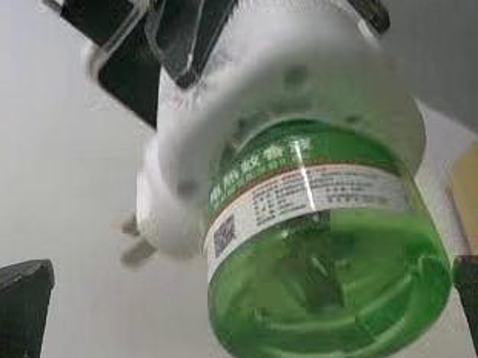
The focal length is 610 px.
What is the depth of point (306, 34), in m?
0.111
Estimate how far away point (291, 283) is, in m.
0.107
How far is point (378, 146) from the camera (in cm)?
11.4
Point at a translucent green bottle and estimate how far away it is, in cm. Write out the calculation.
Pixel: (328, 265)
Edges: (206, 254), (438, 237)
Apparent size = √((438 - 206)² + (254 - 237)²) = 233 px
Physical size ≈ 4.0 cm
Distance from the camera = focal length · physical size / apparent size = 610 · 4.0 / 233 = 10.5 cm
